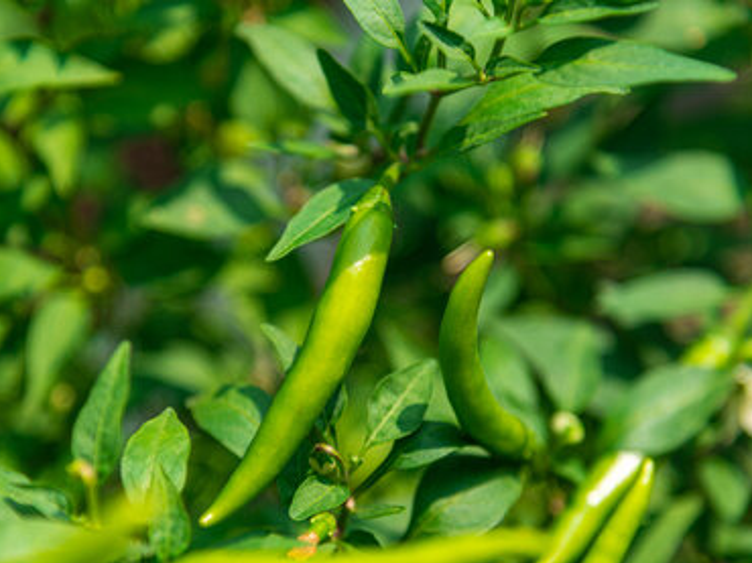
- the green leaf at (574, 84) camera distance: 12.7 inches
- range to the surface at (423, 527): 13.6 inches
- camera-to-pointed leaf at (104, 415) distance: 12.9 inches
